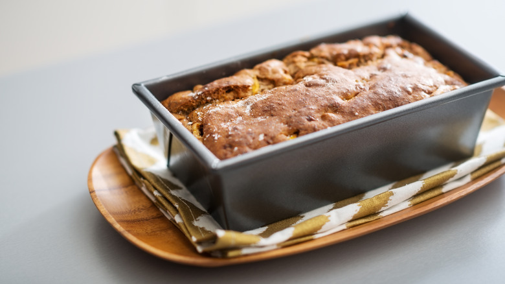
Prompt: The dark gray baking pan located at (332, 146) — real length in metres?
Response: 0.250 m, roughly.

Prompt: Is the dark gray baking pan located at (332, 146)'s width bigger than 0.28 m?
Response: No

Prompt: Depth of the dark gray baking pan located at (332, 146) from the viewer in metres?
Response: The dark gray baking pan located at (332, 146) sits about 0.584 m away.

